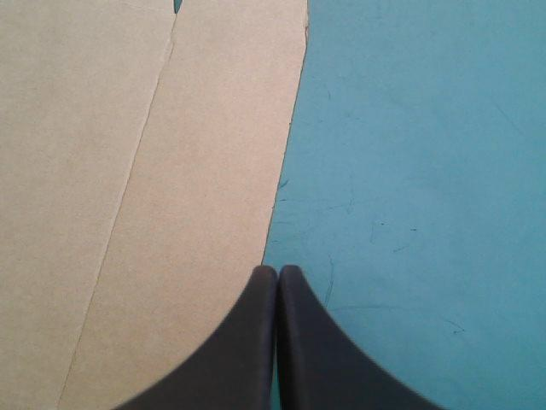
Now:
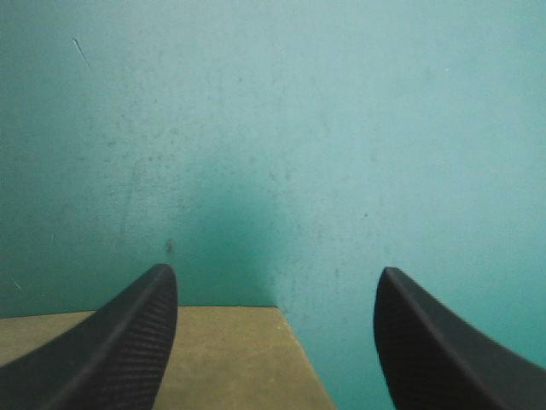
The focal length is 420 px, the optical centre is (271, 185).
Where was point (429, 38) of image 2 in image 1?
out of view
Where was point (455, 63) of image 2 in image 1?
out of view
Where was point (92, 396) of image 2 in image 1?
on the gripper
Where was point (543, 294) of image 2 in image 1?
out of view
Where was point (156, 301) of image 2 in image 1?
on the gripper
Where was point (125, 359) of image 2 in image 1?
on the gripper
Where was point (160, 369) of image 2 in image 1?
on the gripper
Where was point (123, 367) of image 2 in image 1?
on the gripper
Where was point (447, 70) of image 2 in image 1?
out of view
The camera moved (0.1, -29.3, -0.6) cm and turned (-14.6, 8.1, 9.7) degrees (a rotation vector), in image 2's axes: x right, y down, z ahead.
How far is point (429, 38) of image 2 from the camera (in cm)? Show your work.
Match in image 1: out of view, so can't triangulate
Depth ≈ 29.2 cm
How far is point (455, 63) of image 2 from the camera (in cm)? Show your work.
Match in image 1: out of view, so can't triangulate
Depth ≈ 29.3 cm
